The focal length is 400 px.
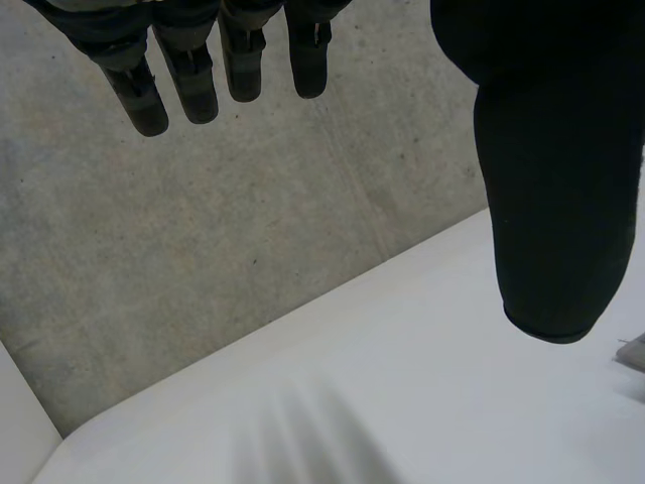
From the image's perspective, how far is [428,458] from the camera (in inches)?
11.36

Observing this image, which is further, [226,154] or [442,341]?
[226,154]

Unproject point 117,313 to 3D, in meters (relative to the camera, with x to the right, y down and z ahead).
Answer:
(-0.305, 0.100, 0.583)

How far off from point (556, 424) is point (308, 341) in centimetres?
31.0

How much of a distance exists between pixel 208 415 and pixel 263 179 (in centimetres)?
35.1

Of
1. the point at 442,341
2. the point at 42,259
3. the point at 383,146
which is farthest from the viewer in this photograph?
the point at 383,146

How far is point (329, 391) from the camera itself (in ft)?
1.338

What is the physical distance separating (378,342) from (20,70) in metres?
0.597

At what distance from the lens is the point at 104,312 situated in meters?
0.578

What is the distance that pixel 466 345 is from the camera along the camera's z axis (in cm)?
39.2

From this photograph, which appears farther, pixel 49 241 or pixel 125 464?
pixel 49 241

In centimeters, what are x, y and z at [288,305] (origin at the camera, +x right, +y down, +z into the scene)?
(-5.7, 9.8, 64.8)

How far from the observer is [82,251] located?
1.858 feet

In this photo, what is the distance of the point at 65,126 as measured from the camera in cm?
55.2

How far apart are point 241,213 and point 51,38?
13.80 inches

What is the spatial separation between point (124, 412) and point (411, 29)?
756mm

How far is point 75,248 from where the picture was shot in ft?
1.849

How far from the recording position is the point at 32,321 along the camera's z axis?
555mm

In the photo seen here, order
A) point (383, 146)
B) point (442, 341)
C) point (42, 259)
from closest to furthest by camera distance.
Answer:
point (442, 341)
point (42, 259)
point (383, 146)

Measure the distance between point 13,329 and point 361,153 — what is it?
581mm

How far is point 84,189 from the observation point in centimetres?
56.2

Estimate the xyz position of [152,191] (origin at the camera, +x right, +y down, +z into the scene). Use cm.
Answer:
(-25.4, -8.1, 58.7)
